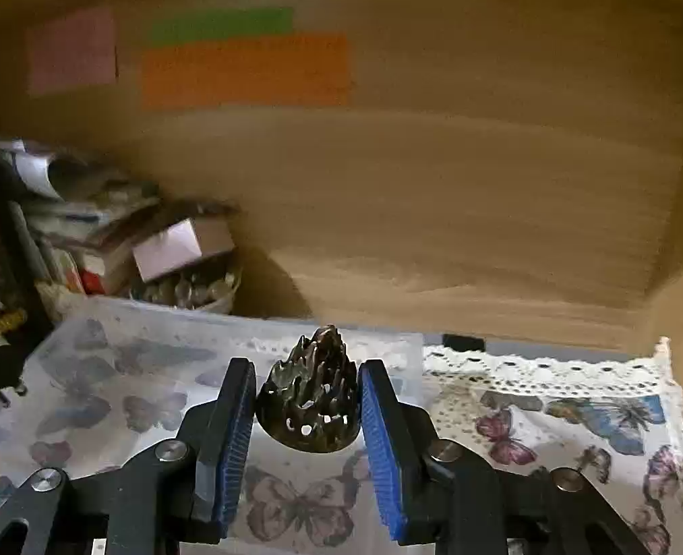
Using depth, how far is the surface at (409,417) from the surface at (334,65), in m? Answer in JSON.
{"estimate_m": 0.306}
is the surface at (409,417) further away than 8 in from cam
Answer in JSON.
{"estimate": false}
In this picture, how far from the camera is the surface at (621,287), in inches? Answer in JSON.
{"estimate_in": 14.0}
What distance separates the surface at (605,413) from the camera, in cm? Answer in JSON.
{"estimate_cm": 28.9}
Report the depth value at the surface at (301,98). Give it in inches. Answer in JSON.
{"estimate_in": 13.2}
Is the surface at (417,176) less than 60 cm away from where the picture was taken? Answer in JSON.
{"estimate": true}
